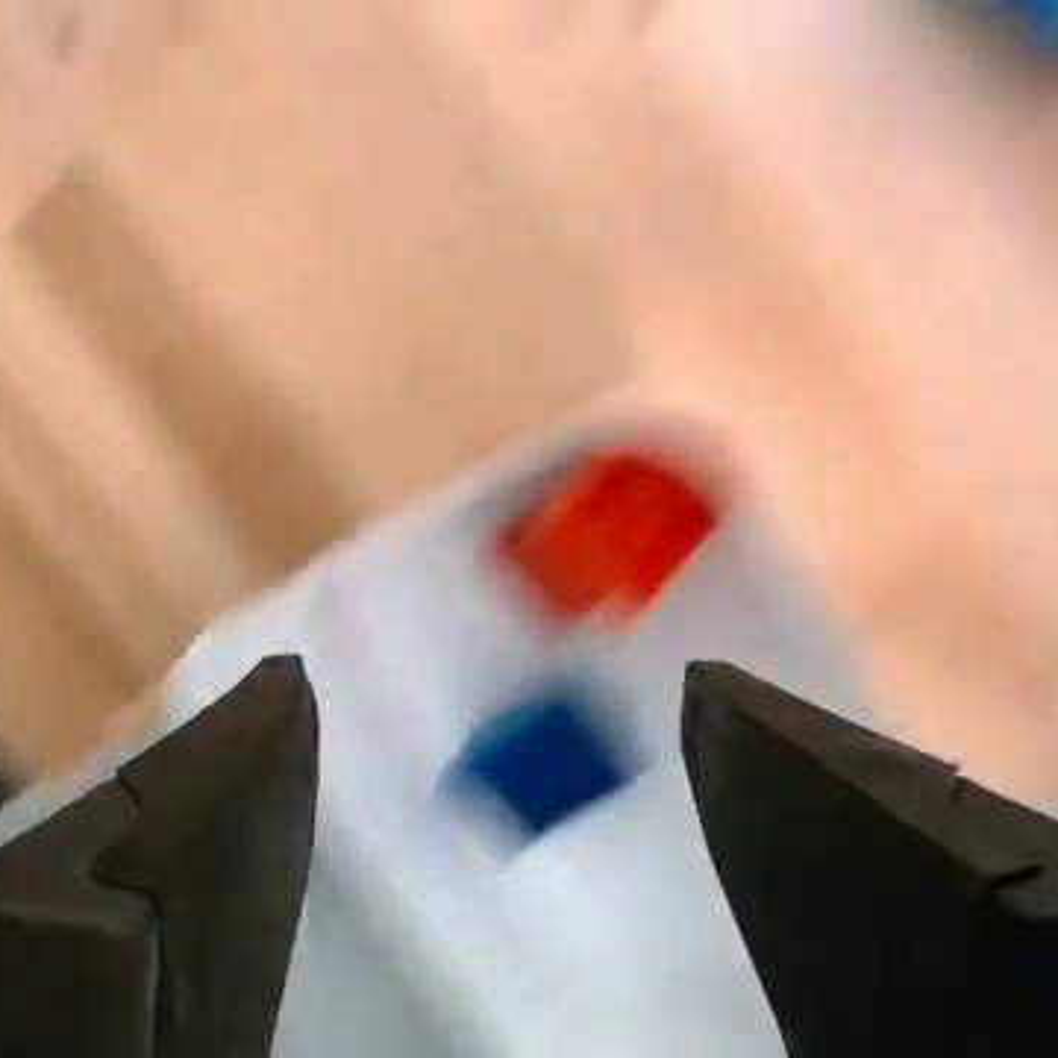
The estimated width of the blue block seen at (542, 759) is 4 cm.
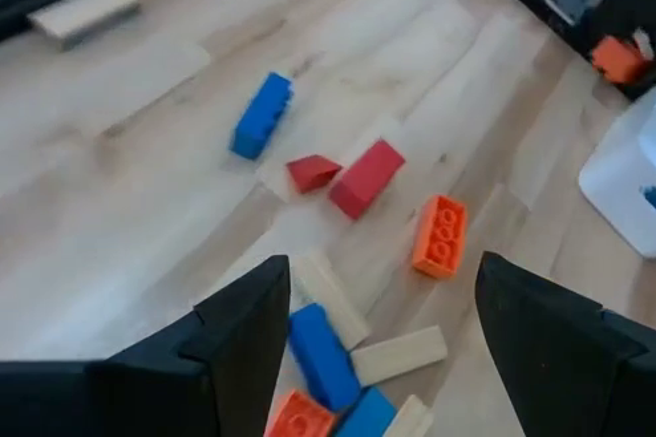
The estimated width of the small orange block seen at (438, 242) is 4 cm.
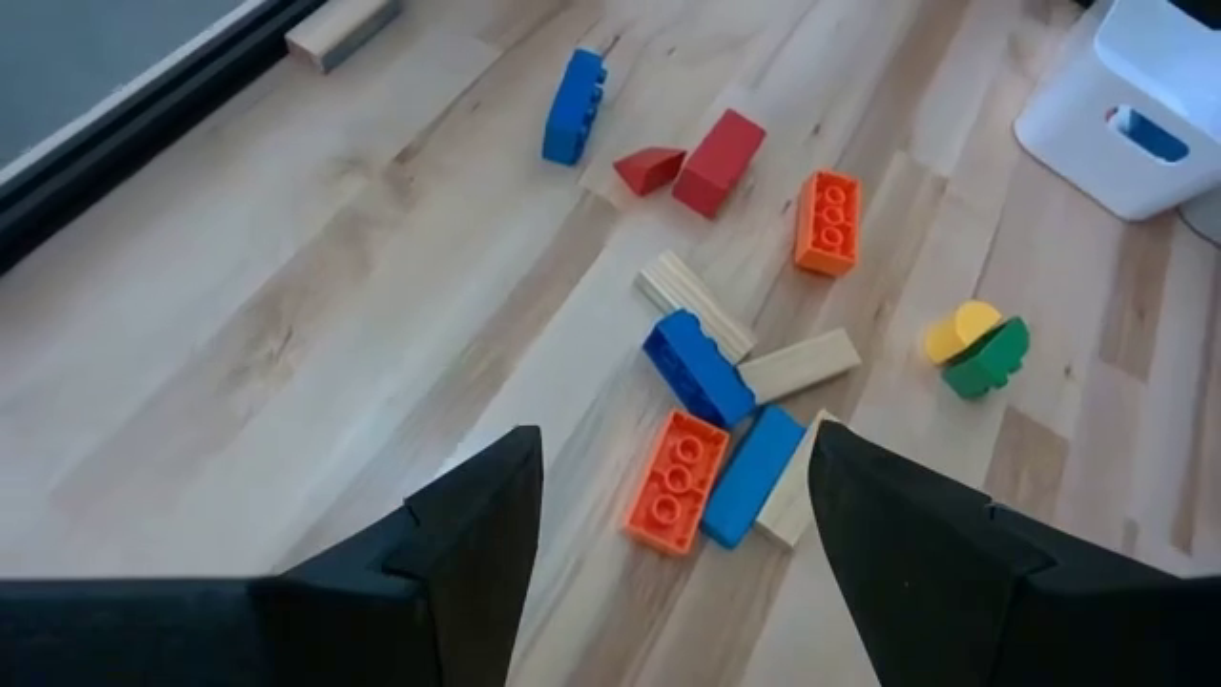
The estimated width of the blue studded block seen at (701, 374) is 3 cm.
